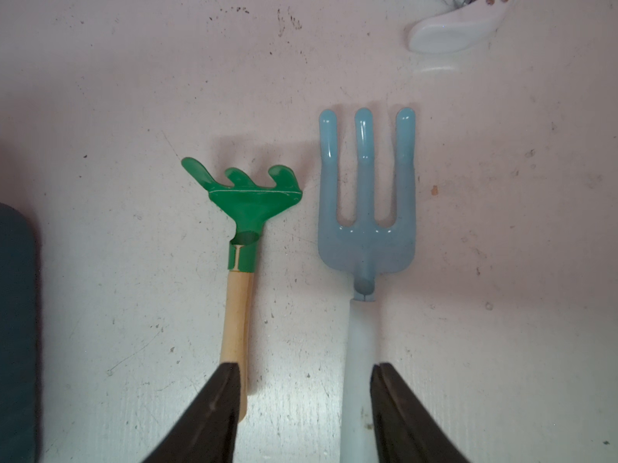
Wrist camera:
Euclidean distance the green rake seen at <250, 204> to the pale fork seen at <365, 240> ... 3 in
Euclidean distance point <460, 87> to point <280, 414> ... 10 in
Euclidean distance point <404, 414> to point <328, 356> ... 5 in
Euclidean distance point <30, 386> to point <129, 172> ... 7 in
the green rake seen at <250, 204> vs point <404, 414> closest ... point <404, 414>
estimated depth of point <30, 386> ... 8 in
